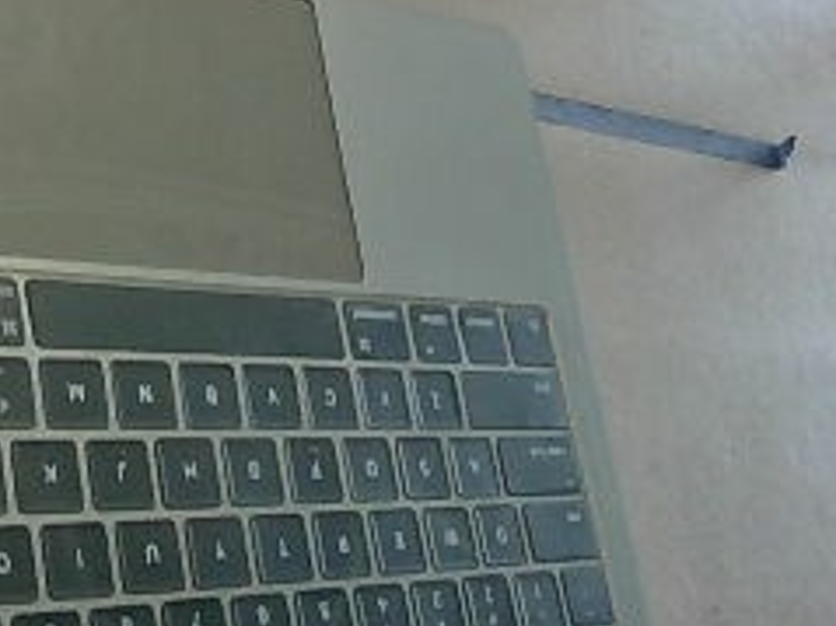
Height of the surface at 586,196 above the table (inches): 0.0
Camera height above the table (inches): 12.1
